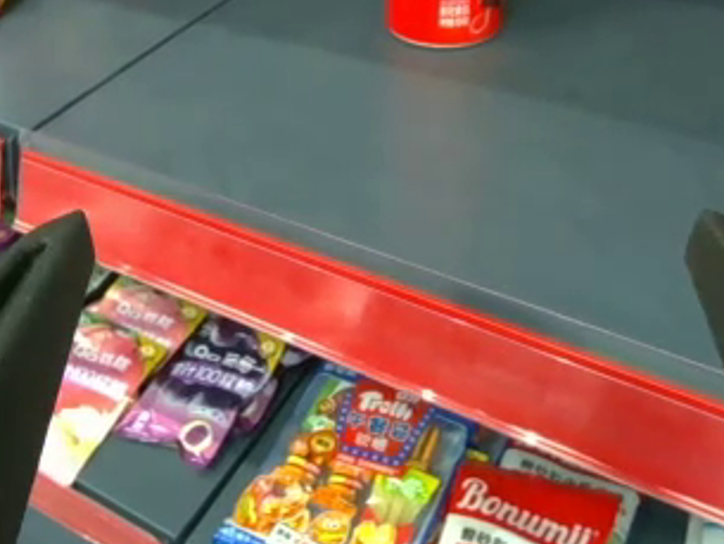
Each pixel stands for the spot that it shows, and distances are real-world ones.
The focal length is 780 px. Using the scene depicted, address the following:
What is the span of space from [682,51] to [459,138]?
0.157 m

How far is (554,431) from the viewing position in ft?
0.924

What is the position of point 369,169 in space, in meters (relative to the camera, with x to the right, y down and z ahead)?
(0.003, -0.045, 0.345)

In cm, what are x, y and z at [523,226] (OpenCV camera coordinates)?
(6.4, -1.8, 31.6)

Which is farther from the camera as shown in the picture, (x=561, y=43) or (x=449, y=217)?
(x=561, y=43)

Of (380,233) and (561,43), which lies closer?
(380,233)

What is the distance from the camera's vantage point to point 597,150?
0.359m

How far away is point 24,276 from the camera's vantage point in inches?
4.10

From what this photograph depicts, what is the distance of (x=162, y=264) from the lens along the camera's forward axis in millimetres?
341

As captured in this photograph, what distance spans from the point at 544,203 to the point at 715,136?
10.2cm

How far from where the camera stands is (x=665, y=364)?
0.867 feet

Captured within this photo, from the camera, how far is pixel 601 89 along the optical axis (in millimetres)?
401

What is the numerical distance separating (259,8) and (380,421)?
39.2 cm

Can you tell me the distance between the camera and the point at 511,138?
36.5 cm

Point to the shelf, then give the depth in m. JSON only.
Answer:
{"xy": [518, 148], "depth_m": 0.360}

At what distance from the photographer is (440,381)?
0.297 metres

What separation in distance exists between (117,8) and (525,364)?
35.0 cm

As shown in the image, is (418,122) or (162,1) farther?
(162,1)
